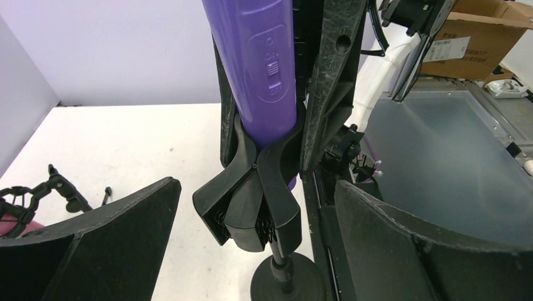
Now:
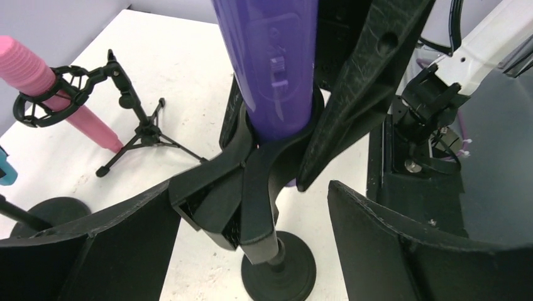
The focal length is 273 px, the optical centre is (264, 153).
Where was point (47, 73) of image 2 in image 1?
out of view
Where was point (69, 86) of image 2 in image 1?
[12, 207]
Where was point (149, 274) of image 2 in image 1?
on the gripper
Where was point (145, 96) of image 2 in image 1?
[90, 188]
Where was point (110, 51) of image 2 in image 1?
[50, 165]
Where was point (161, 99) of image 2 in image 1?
[107, 188]
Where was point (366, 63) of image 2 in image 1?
moved
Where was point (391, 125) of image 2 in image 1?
[316, 164]
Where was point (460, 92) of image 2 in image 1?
[357, 130]
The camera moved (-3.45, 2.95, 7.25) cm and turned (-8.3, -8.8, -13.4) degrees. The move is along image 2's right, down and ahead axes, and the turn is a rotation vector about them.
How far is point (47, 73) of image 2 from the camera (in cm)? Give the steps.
Match in image 1: out of view, so can't triangulate
Depth ≈ 32.3 cm
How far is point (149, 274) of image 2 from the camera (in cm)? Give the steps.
Match in image 1: it moves with the camera, so can't triangulate
Depth ≈ 10.6 cm
